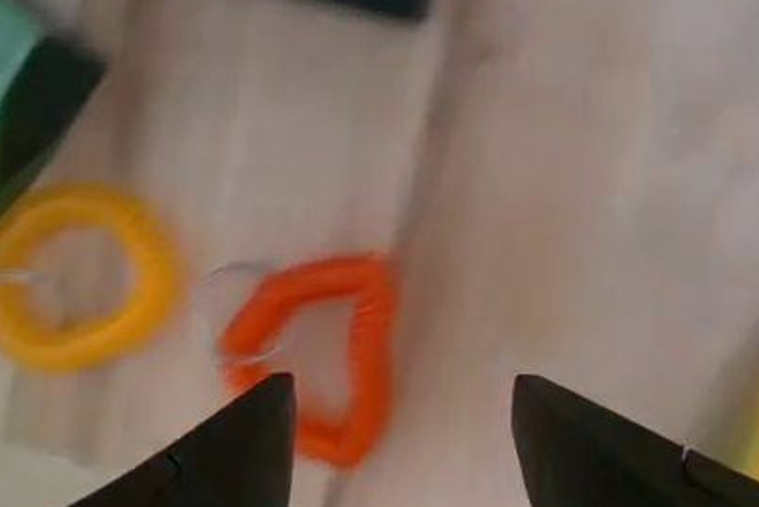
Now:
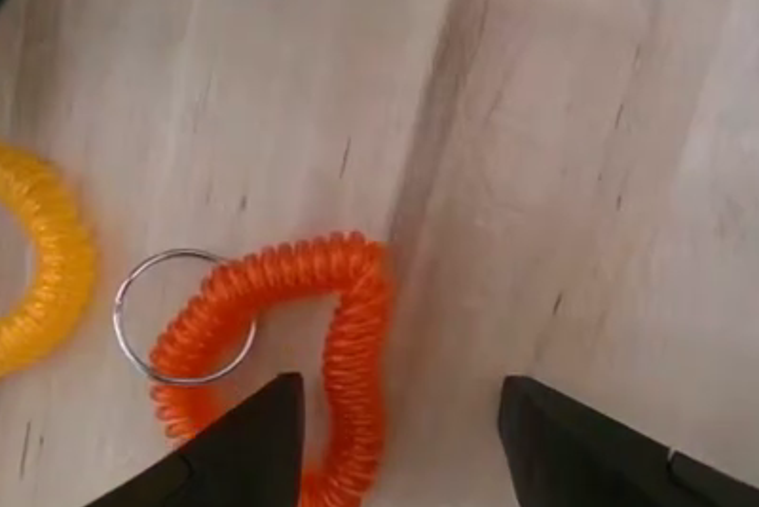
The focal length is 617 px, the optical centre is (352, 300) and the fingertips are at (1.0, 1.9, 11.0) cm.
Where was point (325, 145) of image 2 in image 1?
[344, 185]
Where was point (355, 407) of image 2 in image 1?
[369, 376]
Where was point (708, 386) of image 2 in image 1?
[637, 355]
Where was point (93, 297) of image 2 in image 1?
[176, 299]
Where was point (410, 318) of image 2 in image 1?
[411, 307]
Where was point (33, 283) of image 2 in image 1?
[131, 290]
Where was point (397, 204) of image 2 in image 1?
[400, 227]
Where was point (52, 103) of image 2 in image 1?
[141, 155]
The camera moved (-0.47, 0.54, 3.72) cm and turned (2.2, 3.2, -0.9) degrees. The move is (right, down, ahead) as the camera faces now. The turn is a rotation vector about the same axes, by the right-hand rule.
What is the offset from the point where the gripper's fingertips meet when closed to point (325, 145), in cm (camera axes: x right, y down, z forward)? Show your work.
Same point in image 1: (344, 185)
Lens distortion: small
Corrected for the turn = (344, 185) rotated by (-2.2, -3.2, 0.9) degrees = (311, 209)
Parallax in y = 209 - 145 = 64 px
Pixels from centre = 209 - 300 = -91 px
Depth = (focal length × move down - pixels from centre × move ahead) / parallax = (617 × 0.54 - (-91) × 3.72) / 64 = (333.18 - (-338.52)) / 64 = 671.7 / 64 = 10.5 cm
Right of the camera = (x - centre x) × depth / focal length = (325 - 352) × 10.5 / 617 = -0.5 cm
Down from the camera = (y - centre y) × depth / focal length = (145 - 300) × 10.5 / 617 = -2.6 cm
From the fingertips = (right, down, depth) - fingertips = (-0.5, -2.6, 10.5) - (1.0, 1.9, 11.0) = (-1.5, -4.5, -0.5) cm
Between the fingers? no
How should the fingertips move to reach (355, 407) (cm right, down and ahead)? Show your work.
Same point in image 1: (369, 376)
Lens distortion: small
Corrected for the turn = (369, 376) rotated by (-2.2, -3.2, 0.9) degrees = (333, 400)
Parallax in x = 333 - 355 = -22 px
Pixels from centre = 333 - 352 = -19 px
Depth = (focal length × move right - pixels from centre × move ahead) / parallax = (617 × (-0.47) - (-19) × 3.72) / (-22) = (-289.99 - (-70.68)) / (-22) = -219.31 / (-22) = 10.0 cm
Right of the camera = (x - centre x) × depth / focal length = (355 - 352) × 10.0 / 617 = 0.0 cm
Down from the camera = (y - centre y) × depth / focal length = (407 - 300) × 10.0 / 617 = 1.7 cm
From the fingertips = (right, down, depth) - fingertips = (0.0, 1.7, 10.0) - (1.0, 1.9, 11.0) = (-1.0, -0.2, -1.0) cm
Between the fingers? yes
